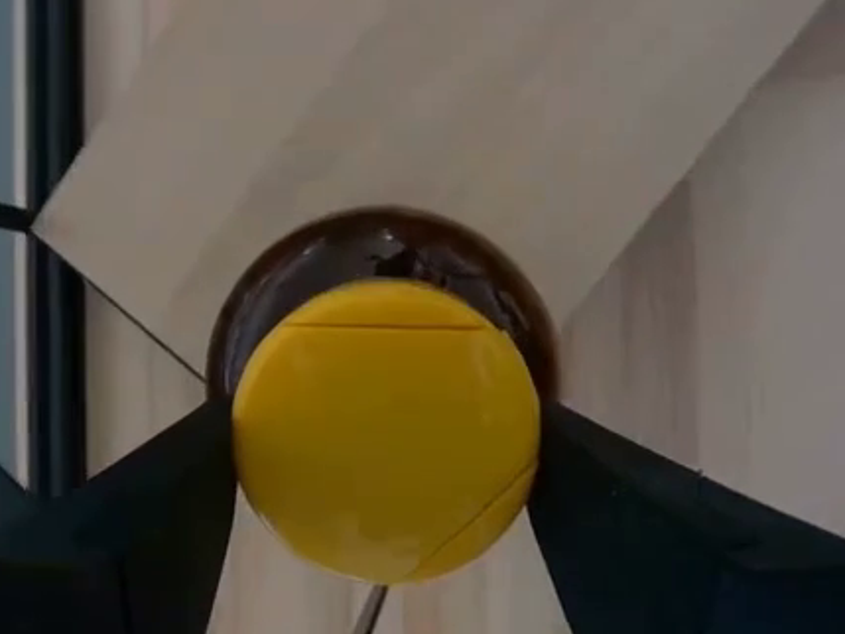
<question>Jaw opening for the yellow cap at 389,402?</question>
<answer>1.8 inches</answer>
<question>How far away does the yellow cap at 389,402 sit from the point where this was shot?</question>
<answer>3.5 inches</answer>
